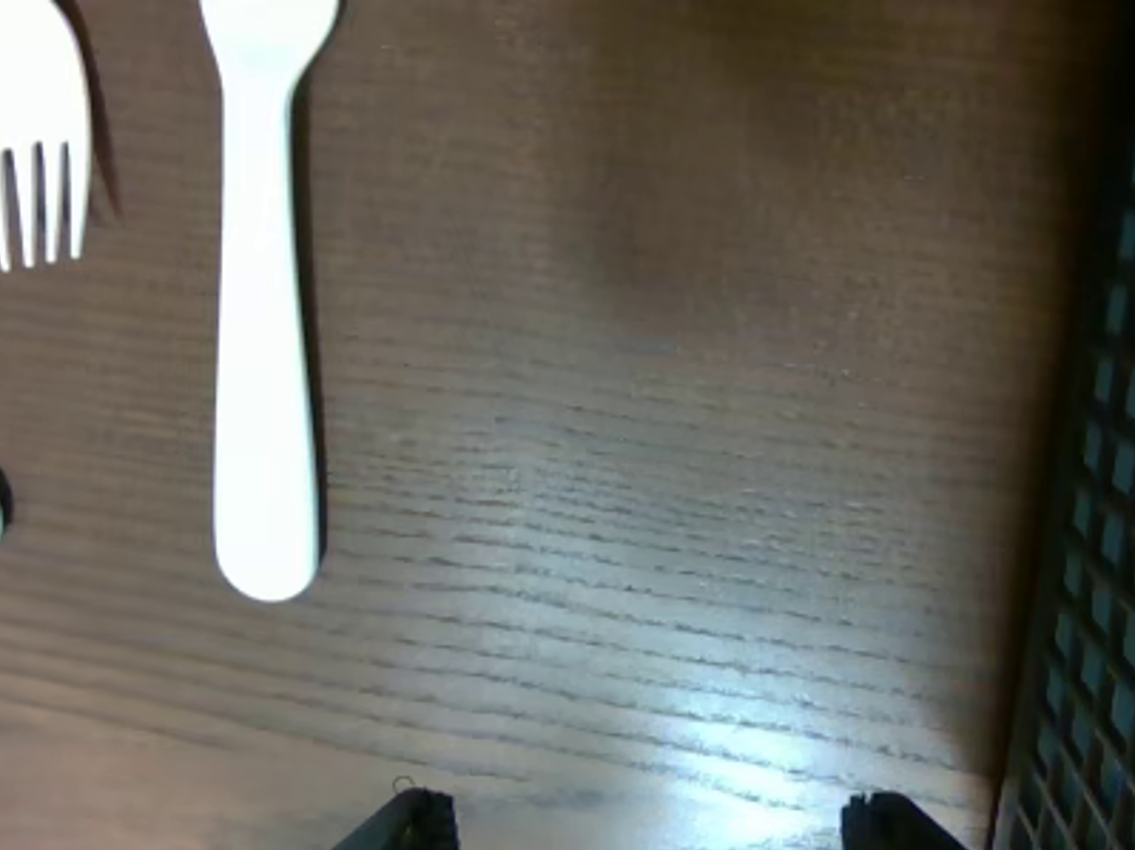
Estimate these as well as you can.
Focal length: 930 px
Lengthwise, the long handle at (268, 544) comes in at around 0.10 m.
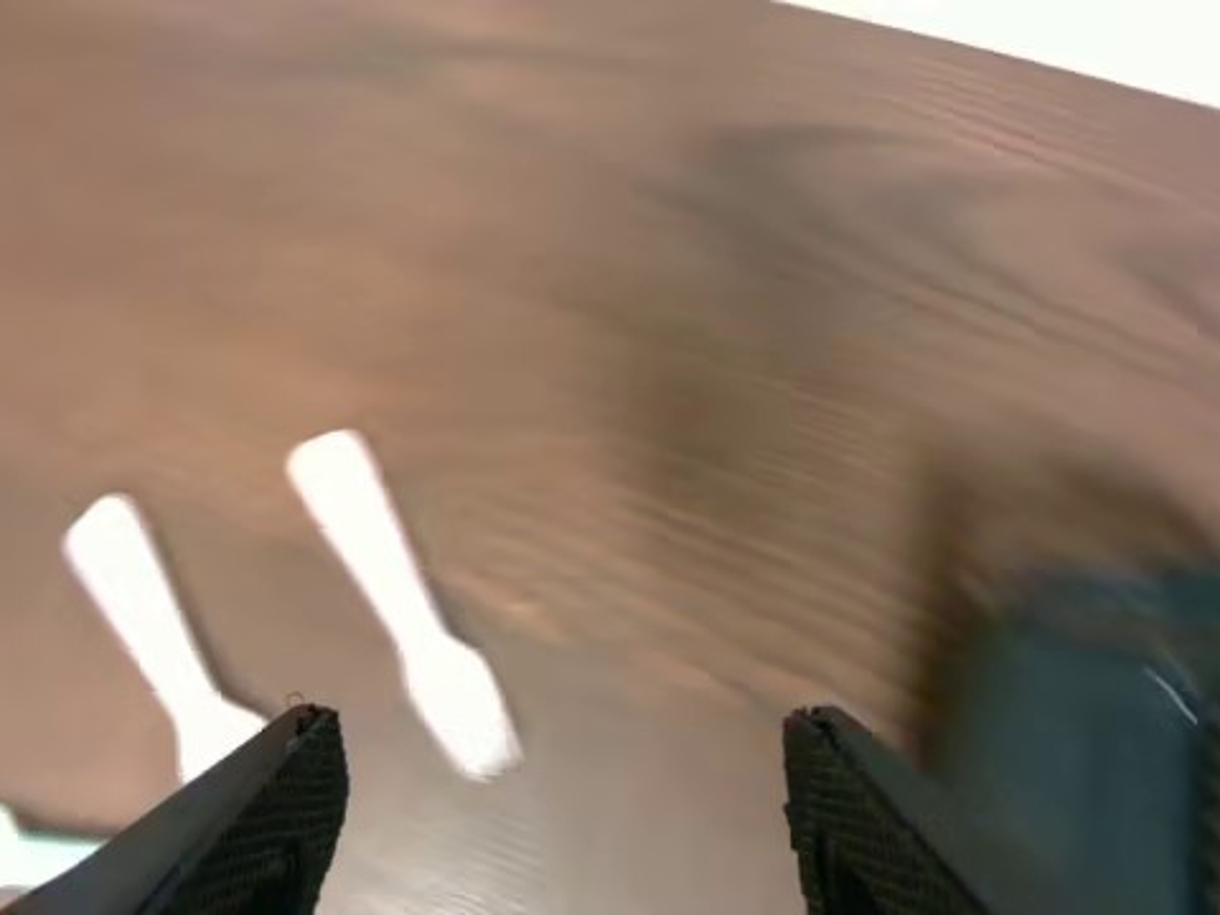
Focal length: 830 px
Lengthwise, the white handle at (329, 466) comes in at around 0.11 m.
